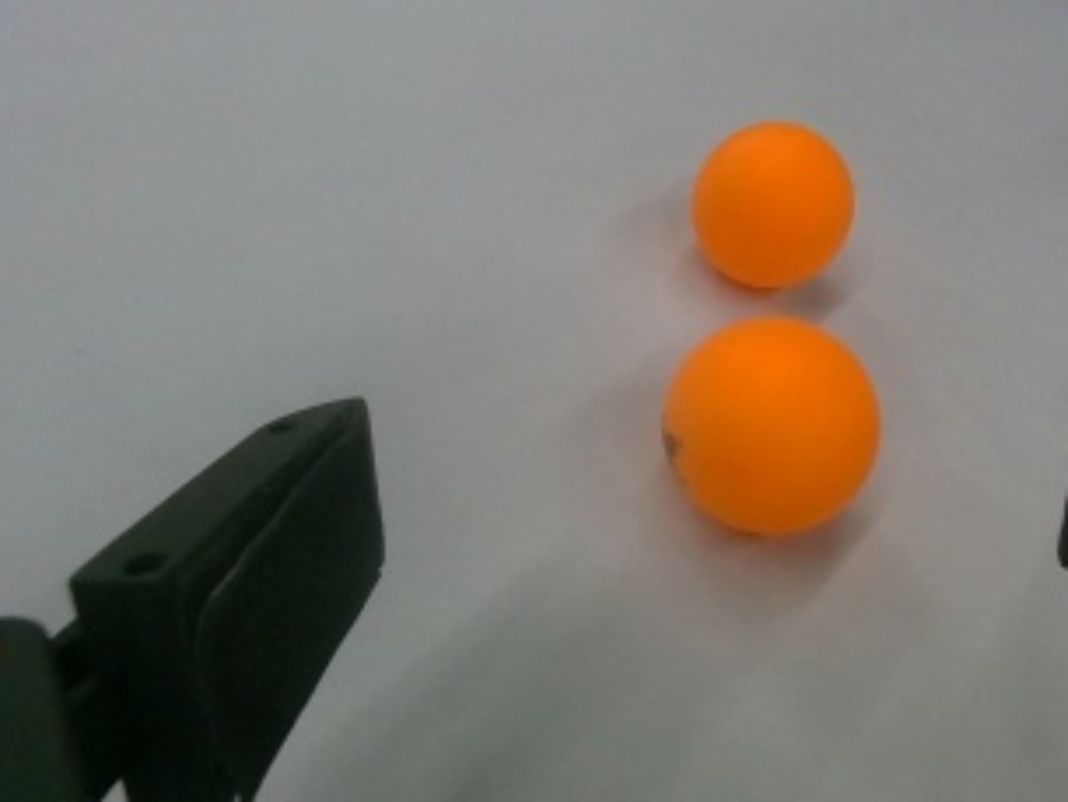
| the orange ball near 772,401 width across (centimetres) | 3.7 |
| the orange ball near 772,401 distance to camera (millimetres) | 126 |
